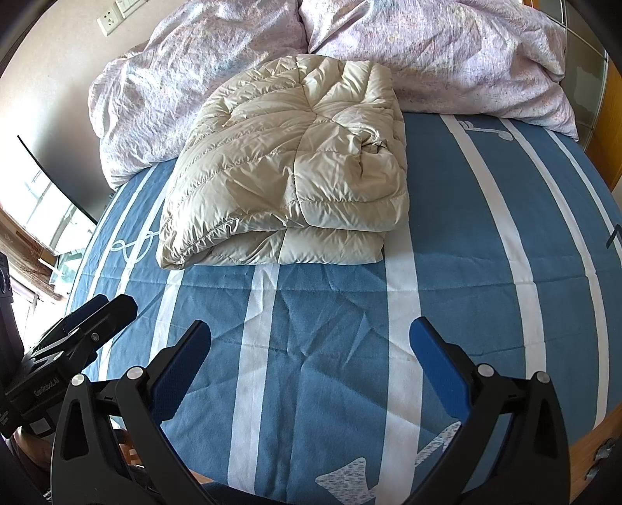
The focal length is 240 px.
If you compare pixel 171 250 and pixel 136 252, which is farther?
pixel 136 252

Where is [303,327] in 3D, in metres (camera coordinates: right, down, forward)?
(-0.006, 0.065, 0.203)

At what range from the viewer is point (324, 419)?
0.158m

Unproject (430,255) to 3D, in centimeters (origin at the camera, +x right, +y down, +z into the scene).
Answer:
(11.4, 0.2, 20.7)

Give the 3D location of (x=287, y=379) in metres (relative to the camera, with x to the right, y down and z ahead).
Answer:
(-0.020, 0.107, 0.182)

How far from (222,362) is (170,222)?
0.504ft

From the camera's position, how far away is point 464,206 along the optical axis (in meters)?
0.223

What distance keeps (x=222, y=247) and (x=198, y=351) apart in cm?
15.0

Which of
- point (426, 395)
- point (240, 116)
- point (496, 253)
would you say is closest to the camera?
point (426, 395)

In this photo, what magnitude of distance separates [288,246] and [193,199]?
9.6 centimetres

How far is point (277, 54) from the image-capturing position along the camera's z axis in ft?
1.039

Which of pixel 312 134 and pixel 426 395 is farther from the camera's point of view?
pixel 312 134

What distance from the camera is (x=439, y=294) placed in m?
0.186

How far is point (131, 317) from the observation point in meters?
0.120

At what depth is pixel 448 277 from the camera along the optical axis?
191mm

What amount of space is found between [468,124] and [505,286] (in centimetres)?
28.3

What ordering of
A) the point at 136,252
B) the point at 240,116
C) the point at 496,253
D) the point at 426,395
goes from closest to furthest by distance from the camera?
the point at 426,395, the point at 496,253, the point at 240,116, the point at 136,252

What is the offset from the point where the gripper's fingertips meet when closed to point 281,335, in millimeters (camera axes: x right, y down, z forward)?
(-27, 37, 74)

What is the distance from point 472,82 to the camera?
0.242 metres

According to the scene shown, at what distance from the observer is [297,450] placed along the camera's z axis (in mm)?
146

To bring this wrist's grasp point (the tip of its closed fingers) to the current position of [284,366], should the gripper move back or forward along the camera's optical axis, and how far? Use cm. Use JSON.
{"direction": "forward", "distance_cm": 5.9}

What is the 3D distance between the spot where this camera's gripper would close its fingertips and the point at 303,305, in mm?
86

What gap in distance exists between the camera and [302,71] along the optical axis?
0.810ft

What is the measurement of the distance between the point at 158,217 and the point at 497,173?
530 mm

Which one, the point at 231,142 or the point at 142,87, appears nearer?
the point at 231,142

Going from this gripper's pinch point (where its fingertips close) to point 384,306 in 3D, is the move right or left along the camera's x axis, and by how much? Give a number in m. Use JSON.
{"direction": "right", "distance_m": 0.062}

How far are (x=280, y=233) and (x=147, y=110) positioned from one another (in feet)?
1.607
